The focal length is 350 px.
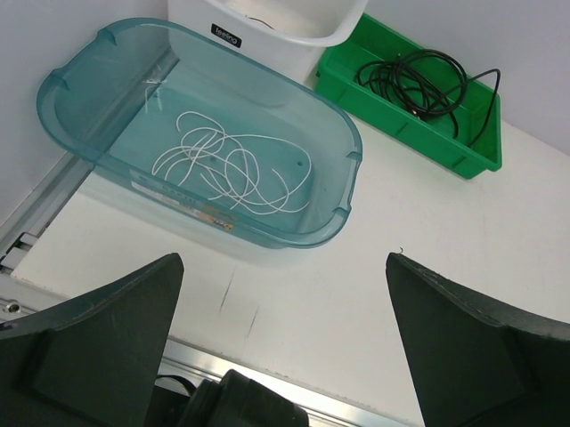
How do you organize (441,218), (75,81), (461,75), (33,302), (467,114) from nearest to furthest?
(33,302) < (75,81) < (441,218) < (461,75) < (467,114)

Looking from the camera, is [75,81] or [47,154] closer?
[75,81]

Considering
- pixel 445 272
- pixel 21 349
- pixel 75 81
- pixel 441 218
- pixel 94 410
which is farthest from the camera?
pixel 441 218

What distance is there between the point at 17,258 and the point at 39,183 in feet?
0.35

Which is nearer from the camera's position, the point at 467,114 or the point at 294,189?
the point at 294,189

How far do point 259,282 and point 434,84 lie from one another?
61.8cm

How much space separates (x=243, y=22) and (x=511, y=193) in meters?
0.60

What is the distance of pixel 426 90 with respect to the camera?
721 millimetres

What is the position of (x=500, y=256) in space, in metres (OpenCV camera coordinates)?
(0.386, 0.061, 0.583)

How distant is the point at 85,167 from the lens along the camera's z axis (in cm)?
44.4

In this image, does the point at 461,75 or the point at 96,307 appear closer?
the point at 96,307

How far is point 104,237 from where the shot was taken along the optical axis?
40.3cm

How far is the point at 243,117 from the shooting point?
0.55 meters

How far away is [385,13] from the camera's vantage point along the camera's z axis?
27.79 inches

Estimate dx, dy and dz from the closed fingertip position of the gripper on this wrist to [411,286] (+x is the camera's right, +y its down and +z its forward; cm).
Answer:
(4.8, 0.5, -3.1)

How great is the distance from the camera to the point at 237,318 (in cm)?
40.6

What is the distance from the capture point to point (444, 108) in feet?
2.31

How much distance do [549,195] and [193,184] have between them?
0.74 meters

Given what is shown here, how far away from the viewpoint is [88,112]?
436mm

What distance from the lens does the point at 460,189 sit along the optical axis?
0.64 m

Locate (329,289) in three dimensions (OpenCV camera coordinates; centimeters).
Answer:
(7.0, 9.0, 45.6)

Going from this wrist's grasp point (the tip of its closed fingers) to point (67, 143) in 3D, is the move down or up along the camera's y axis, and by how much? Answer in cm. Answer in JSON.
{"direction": "up", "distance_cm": 9.6}

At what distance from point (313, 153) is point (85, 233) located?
0.34 meters

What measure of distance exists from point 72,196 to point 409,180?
514 millimetres

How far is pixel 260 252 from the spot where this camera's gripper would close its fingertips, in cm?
30.4

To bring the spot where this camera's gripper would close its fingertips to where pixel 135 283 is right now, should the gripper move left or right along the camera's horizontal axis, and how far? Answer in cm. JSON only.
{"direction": "left", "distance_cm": 4.1}

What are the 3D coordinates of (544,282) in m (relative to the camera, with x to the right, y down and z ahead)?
(0.470, 0.106, 0.589)
